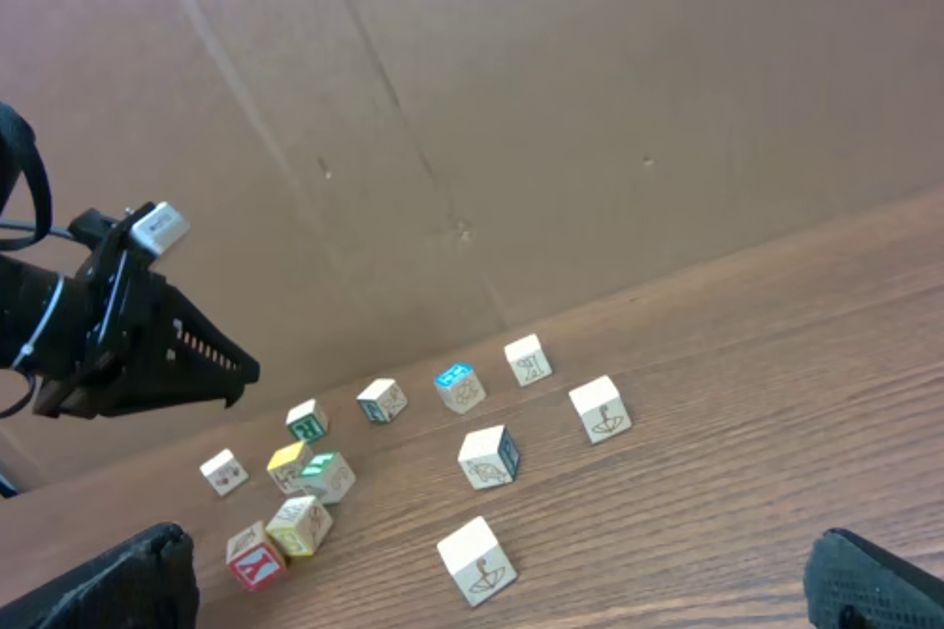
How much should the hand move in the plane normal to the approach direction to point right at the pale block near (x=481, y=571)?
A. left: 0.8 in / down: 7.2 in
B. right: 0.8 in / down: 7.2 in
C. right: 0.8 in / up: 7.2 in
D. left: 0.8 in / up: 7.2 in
A. left: 0.8 in / down: 7.2 in
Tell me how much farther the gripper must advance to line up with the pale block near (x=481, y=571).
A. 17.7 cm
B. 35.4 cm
A. 17.7 cm
